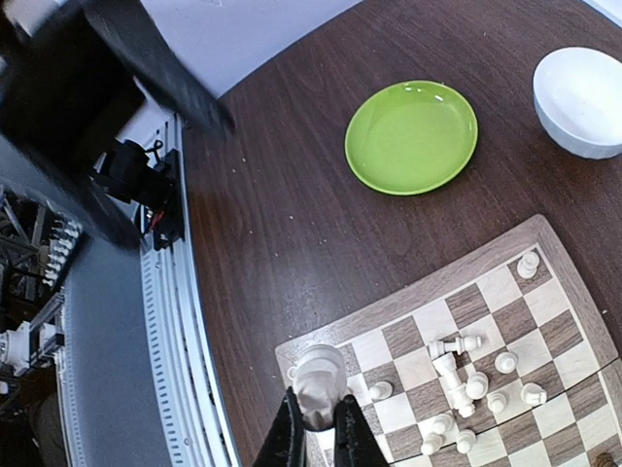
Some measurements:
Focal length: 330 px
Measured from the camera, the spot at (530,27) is 12.6 in away.
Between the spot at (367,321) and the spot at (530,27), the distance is 16.9 in.
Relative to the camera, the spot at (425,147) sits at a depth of 13.2 in.
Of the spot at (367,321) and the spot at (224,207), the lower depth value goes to the spot at (367,321).
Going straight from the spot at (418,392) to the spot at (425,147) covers 9.6 in.
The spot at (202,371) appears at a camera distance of 15.1 in.
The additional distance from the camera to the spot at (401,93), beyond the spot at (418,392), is 4.7 in.
